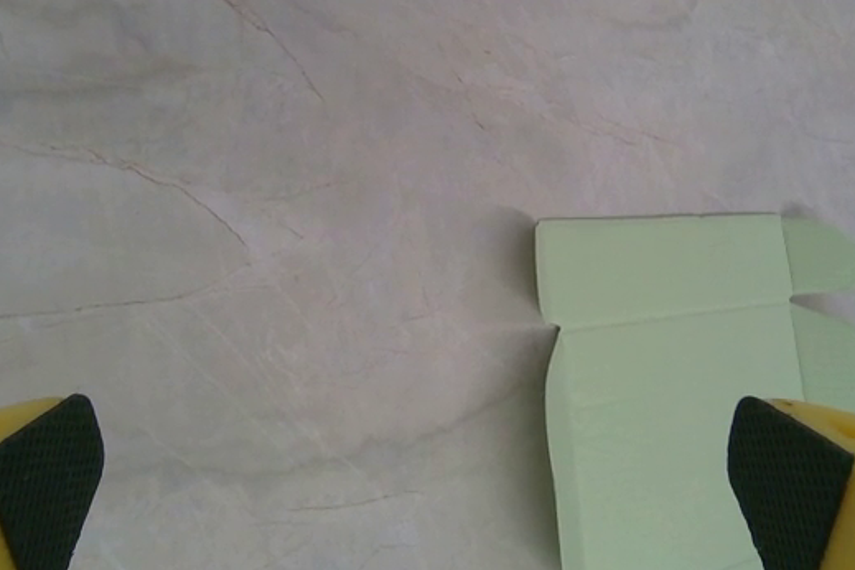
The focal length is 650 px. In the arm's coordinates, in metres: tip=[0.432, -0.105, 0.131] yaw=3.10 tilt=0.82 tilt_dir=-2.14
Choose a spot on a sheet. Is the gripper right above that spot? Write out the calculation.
Sheet: at (679, 353)
Where the gripper would land: (232, 389)
Error right in the image ≈ 0.184 m
Error up in the image ≈ 0.008 m
Image right, in the arm's axes = (cos(yaw), sin(yaw)) = (cos(3.10), sin(3.10)) = (-0.999, 0.042)
Image up, in the arm's axes = (-sin(yaw), cos(yaw)) = (-0.042, -0.999)
Move = error right × image right + error up × image up = 0.184 × (-0.999, 0.042) + 0.008 × (-0.042, -0.999) = (-0.184, 0.000) m
Target = tip + move = (0.432, -0.105) + (-0.184, 0.000) = (0.248, -0.105) m
Distance to move = √((-0.184)² + 0.000²) = 0.184 m
Lined up (within 0.02 m)? 0.184 ≥ 0.02, so no
